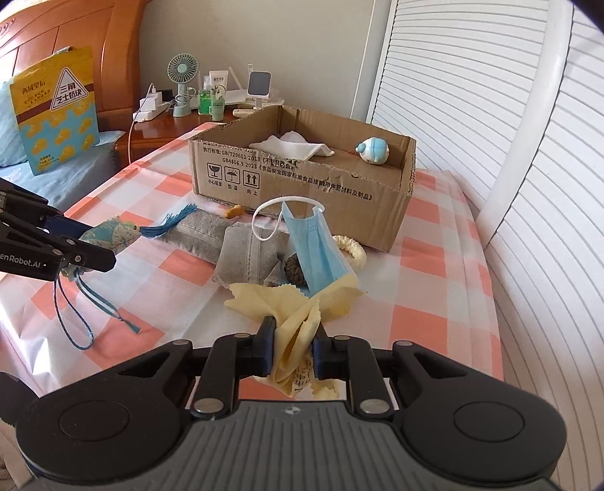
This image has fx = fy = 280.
What's the camera depth reading for the surface at [64, 196] (millimetres)?
Answer:
476mm
How far off is the surface at [70, 179] from whoever took this picture (millimetres)?
Answer:
516mm
How far back from the lens is the surface at [145, 297] (millimetres)?
Answer:
225mm
